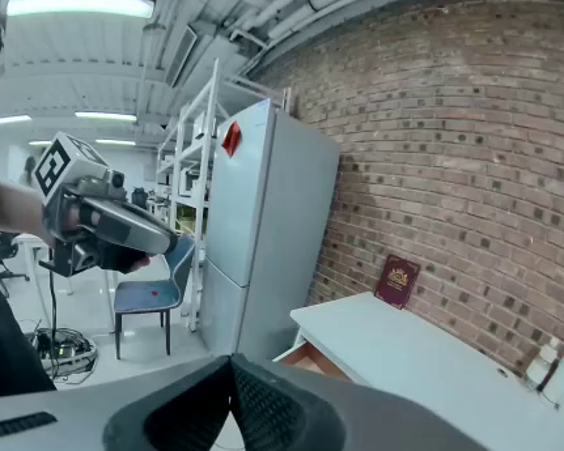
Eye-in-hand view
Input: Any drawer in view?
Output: yep
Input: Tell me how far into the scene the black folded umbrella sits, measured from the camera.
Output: I'd need a view that shows the black folded umbrella, and this one doesn't.
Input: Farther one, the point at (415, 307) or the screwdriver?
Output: I can't tell, because I don't see any screwdriver.
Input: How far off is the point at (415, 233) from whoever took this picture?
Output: roughly 0.890 m
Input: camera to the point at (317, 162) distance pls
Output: roughly 1.043 m
